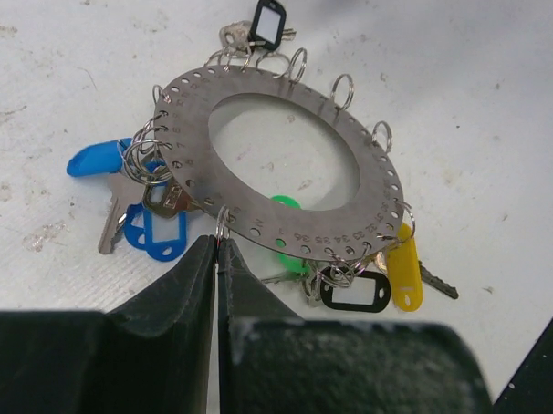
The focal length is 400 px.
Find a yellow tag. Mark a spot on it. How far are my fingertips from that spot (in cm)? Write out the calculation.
Where the fingertips would meet: at (217, 244), depth ≈ 14.9 cm
Yellow tag: at (403, 274), depth ≈ 21.2 cm
Forward = object depth - fingertip depth = 21.2 - 14.9 = 6.3 cm
Right of the fingertips ≈ 9.8 cm
Down from the fingertips ≈ 2.4 cm
Total distance = √(forward² + right² + down²) = √(6.3² + 9.8² + 2.4²) = 11.9 cm
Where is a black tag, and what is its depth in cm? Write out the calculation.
Position in the image: (266, 28)
Edges: (253, 20), (283, 27)
Size in pixels = √((283 - 253)² + (27 - 20)²) = 31 px
Actual size ≈ 2.1 cm
Depth = focal length · actual size / size in pixels = 400 · 2.1 / 31 = 27.1 cm
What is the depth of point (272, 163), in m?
0.237
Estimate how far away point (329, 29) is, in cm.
27.7
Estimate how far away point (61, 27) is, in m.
0.246
